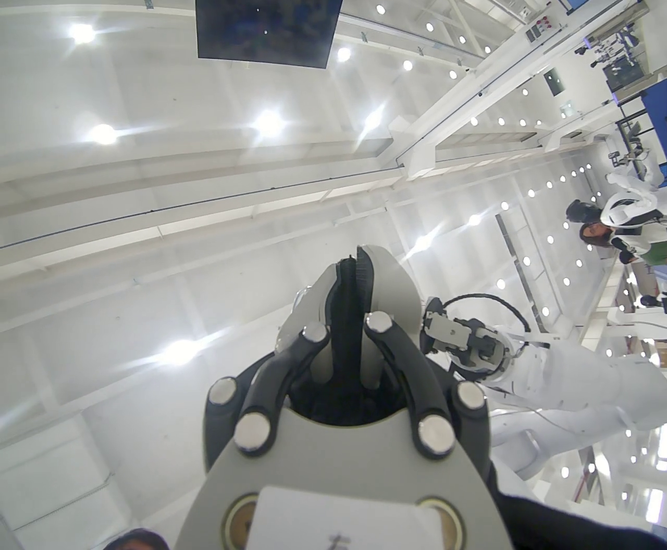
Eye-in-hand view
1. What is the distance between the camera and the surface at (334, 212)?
Somewhere near 4.05m.
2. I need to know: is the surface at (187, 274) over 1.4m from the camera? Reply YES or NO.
YES
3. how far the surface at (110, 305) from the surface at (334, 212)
Looks like 3.20m.
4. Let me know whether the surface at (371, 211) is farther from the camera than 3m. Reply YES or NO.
YES
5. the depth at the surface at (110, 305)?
It's roughly 2.61m from the lens.
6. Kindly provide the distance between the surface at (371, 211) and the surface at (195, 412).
Looks like 3.78m.
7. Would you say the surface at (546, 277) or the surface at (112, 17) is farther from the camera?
Farther: the surface at (546, 277)
